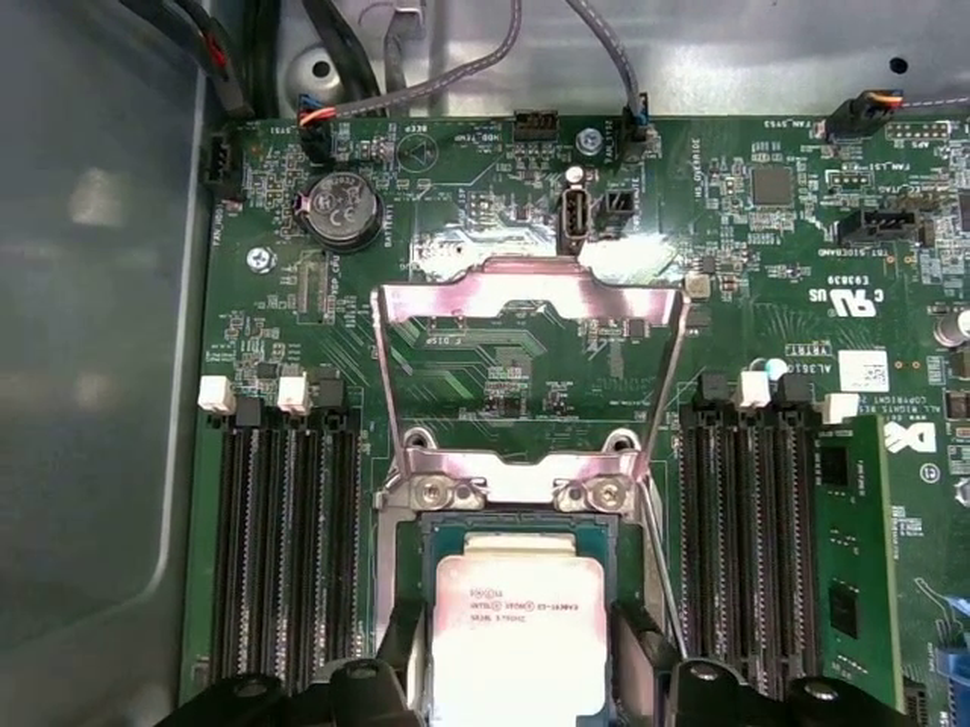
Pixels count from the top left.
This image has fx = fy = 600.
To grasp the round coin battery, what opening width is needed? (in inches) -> 0.9 in
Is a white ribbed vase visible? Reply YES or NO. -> NO
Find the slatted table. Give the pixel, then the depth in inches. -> not in view
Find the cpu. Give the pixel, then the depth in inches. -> (x=520, y=612), 5.9 in
